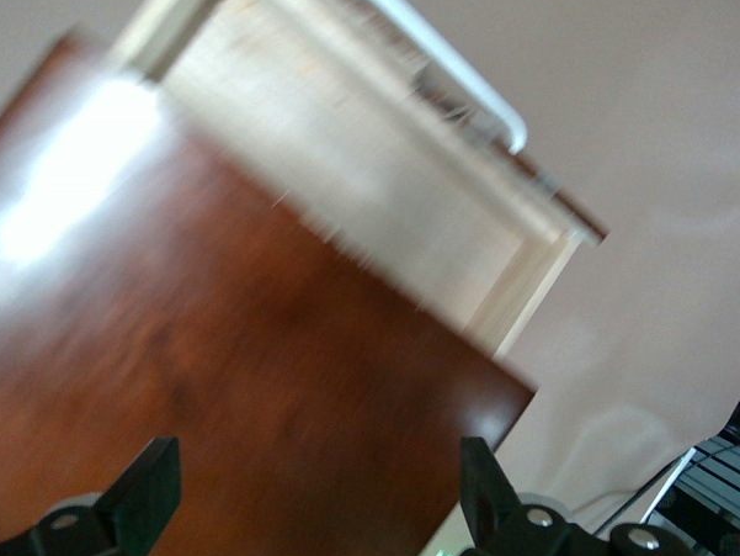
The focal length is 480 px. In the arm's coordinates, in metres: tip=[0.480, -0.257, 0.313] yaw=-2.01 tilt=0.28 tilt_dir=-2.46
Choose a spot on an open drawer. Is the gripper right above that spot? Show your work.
Open drawer: at (371, 190)
Where the gripper would land: (281, 340)
Offset right in the image ≈ 0.082 m
Offset up in the image ≈ 0.078 m
Image right, in the arm's axes = (cos(yaw), sin(yaw)) = (cos(-2.01), sin(-2.01)) = (-0.425, -0.905)
Image up, in the arm's axes = (-sin(yaw), cos(yaw)) = (0.905, -0.425)
Move = offset right × image right + offset up × image up = 0.082 × (-0.425, -0.905) + 0.078 × (0.905, -0.425) = (0.036, -0.107) m
Goal = tip + move = (0.480, -0.257) + (0.036, -0.107) = (0.516, -0.364) m
Distance to move = √(0.036² + (-0.107)²) = 0.113 m
Lined up (within 0.02 m)? 0.113 ≥ 0.02, so no
